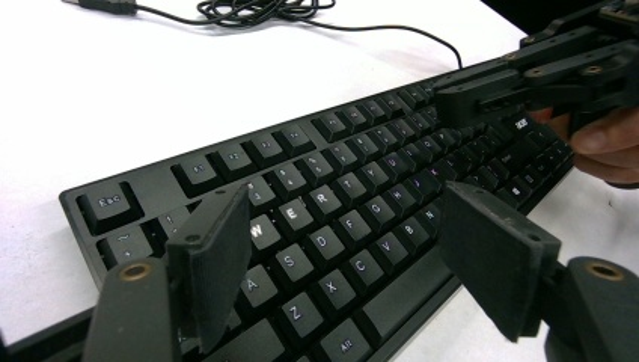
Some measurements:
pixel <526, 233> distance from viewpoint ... 7.0 cm
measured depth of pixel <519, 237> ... 6.9 cm
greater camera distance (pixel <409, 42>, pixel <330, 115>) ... pixel <409, 42>
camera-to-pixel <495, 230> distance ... 7.6 cm
